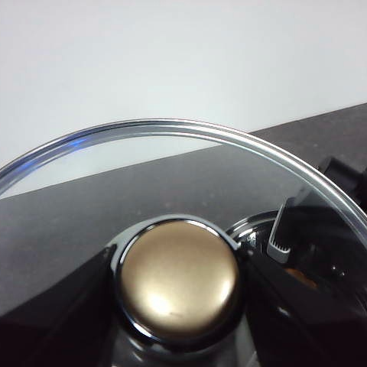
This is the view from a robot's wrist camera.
Q1. Could you tell me how far apart the white wall at (158,62) and the point at (344,306) really are?
1: 0.74 m 2: 1.50 m
A1. 1

Q2. Find the depth of the white wall at (158,62).
1: 0.48 m 2: 1.19 m 3: 0.76 m
A2. 3

Q3. What distance is there between the lid at (81,199) and the point at (194,167)?
1: 0.28 m 2: 0.20 m
A3. 1

Q4. The point at (363,122) vs the point at (225,338): is the first one nearer the camera?
1: No 2: Yes
A4. 1

Q5. what depth is the point at (72,75) at
1: 0.40 m 2: 1.35 m 3: 0.73 m
A5. 3

Q6. Ranking the point at (344,306) and the lid at (81,199) by distance from the camera, which comes out farther?
1: the point at (344,306) 2: the lid at (81,199)
A6. 2

